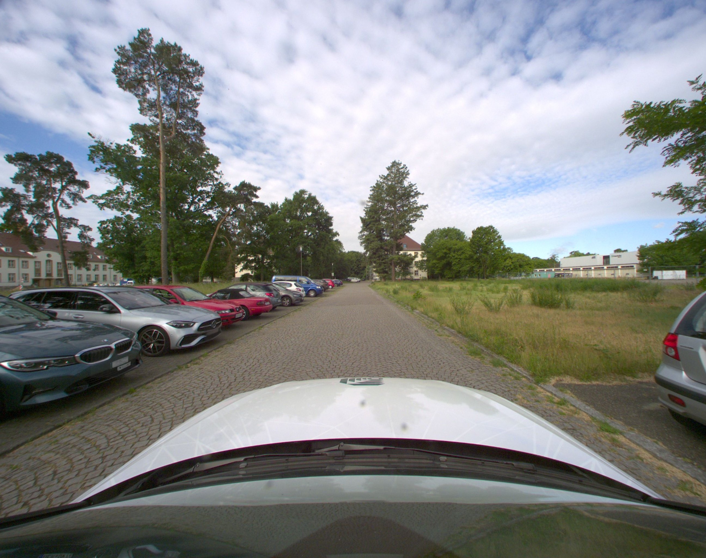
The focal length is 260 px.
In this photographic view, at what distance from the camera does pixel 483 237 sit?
54.7 metres

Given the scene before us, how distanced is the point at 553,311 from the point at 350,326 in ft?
24.9

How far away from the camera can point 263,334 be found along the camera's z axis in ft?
25.3

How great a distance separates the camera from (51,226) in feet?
136

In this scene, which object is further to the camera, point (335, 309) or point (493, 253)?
point (493, 253)

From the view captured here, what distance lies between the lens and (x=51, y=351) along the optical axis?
10.6 ft

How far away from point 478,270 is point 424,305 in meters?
46.8

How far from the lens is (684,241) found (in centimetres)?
566

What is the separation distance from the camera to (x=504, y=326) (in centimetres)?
679

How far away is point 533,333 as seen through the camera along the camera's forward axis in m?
5.50

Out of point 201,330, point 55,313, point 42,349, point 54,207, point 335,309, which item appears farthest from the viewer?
point 54,207

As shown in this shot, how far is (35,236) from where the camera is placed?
39958 millimetres

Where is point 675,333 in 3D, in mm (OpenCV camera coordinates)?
(2909, 503, 2416)

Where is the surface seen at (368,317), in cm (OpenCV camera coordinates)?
(41, 152, 1035)

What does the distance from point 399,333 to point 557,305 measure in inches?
318

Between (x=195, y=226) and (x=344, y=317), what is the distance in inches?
1798

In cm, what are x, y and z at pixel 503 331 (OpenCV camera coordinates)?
(358, 131, 650)

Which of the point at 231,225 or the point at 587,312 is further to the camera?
the point at 231,225

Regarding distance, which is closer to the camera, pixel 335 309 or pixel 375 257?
pixel 335 309

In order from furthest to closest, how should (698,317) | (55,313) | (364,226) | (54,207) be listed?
(364,226) > (54,207) > (55,313) > (698,317)

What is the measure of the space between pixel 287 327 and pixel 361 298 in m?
11.8

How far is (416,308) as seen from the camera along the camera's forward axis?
12.8 meters

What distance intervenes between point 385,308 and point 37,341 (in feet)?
38.0
